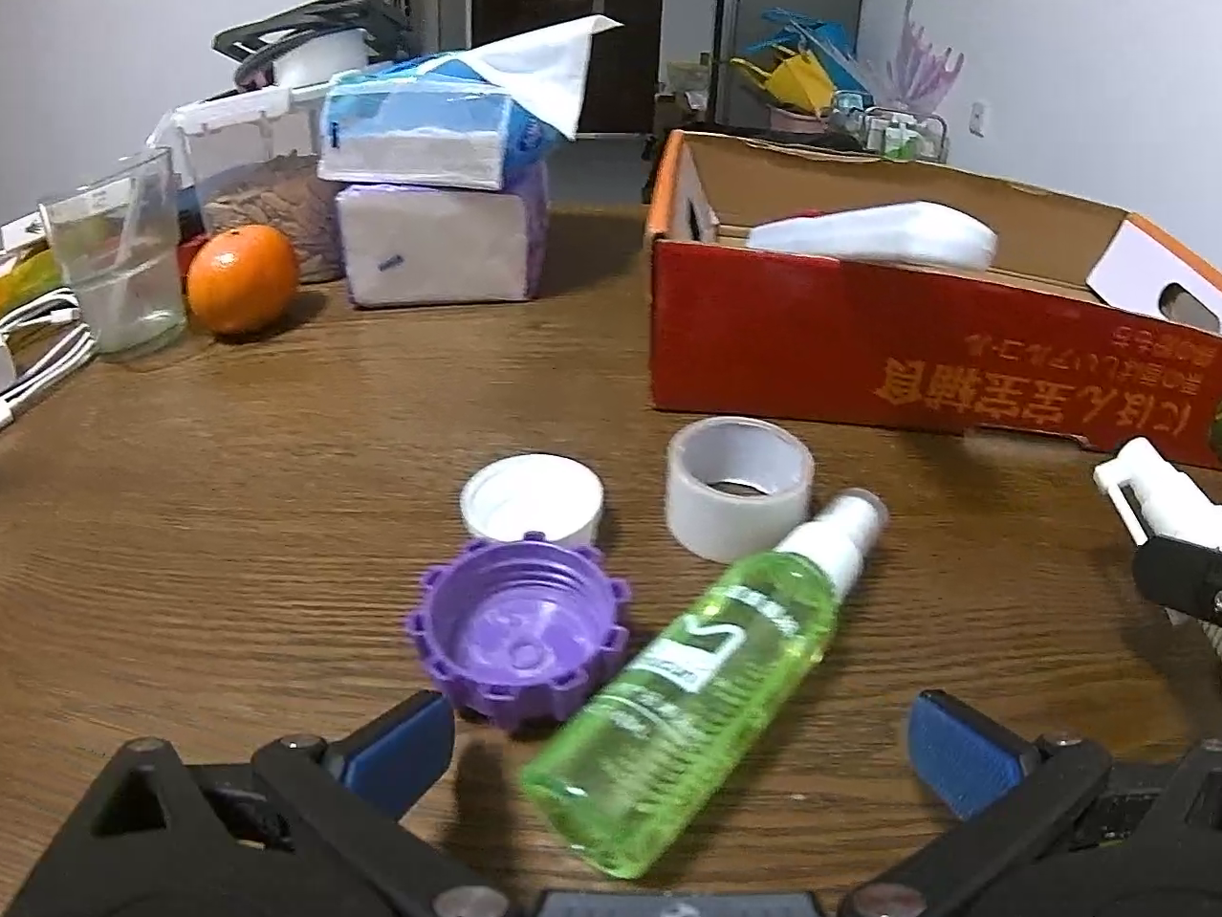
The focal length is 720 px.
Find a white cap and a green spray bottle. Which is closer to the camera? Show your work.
White cap: pixel (534, 502), depth ≈ 21.0 cm
Green spray bottle: pixel (707, 677), depth ≈ 14.6 cm
Depths: 14.6 < 21.0
Closer to the camera: green spray bottle
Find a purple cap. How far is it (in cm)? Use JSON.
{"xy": [518, 629], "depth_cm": 18.2}
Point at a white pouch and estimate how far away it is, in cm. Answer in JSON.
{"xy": [878, 232], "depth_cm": 18.9}
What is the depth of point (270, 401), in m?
0.28
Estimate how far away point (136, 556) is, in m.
0.20
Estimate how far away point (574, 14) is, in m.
3.56
